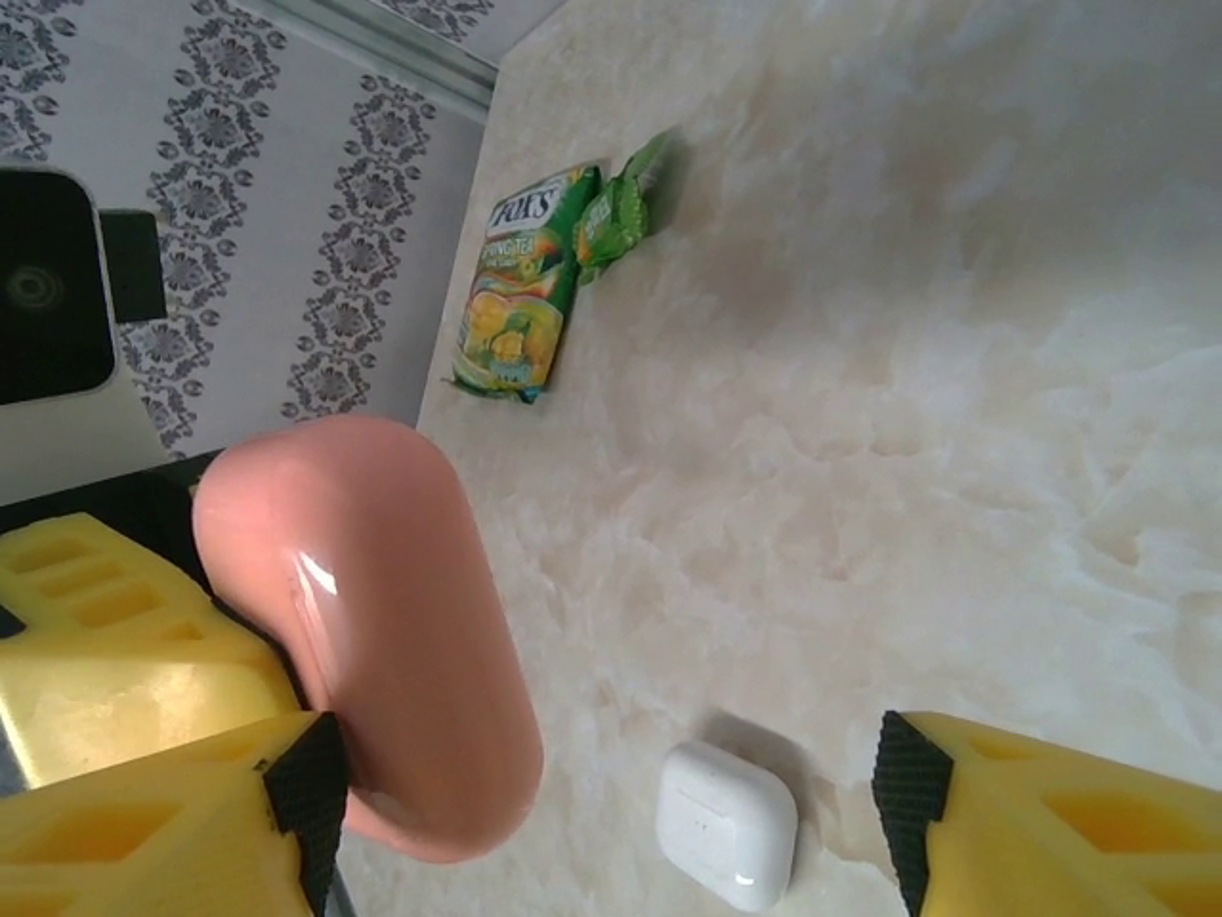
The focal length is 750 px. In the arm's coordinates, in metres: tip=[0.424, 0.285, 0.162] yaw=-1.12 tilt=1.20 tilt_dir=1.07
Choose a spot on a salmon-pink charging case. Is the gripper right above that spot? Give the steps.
Salmon-pink charging case: at (337, 535)
Where the gripper would land: (1152, 764)
Gap right in the image ≈ 0.001 m
Gap up in the image ≈ 0.021 m
Image right, in the arm's axes = (cos(yaw), sin(yaw)) = (cos(-1.12), sin(-1.12)) = (0.436, -0.900)
Image up, in the arm's axes = (-sin(yaw), cos(yaw)) = (0.900, 0.436)
Move = gap right × image right + gap up × image up = 0.001 × (0.436, -0.900) + 0.021 × (0.900, 0.436) = (0.019, 0.008) m
Target = tip + move = (0.424, 0.285) + (0.019, 0.008) = (0.443, 0.293) m
Length of the move = √(0.019² + 0.008²) = 0.021 m
Lined up (within 0.02 m)? 0.021 ≥ 0.02, so no
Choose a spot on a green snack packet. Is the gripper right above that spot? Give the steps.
Green snack packet: at (524, 287)
Where the gripper would land: (1152, 764)
Gap right in the image ≈ -0.267 m
Gap up in the image ≈ 0.287 m
Image right, in the arm's axes = (cos(yaw), sin(yaw)) = (cos(-1.12), sin(-1.12)) = (0.436, -0.900)
Image up, in the arm's axes = (-sin(yaw), cos(yaw)) = (0.900, 0.436)
Move = gap right × image right + gap up × image up = -0.267 × (0.436, -0.900) + 0.287 × (0.900, 0.436) = (0.142, 0.365) m
Target = tip + move = (0.424, 0.285) + (0.142, 0.365) = (0.566, 0.650) m
Length of the move = √(0.142² + 0.365²) = 0.392 m
Lined up (within 0.02 m)? 0.392 ≥ 0.02, so no
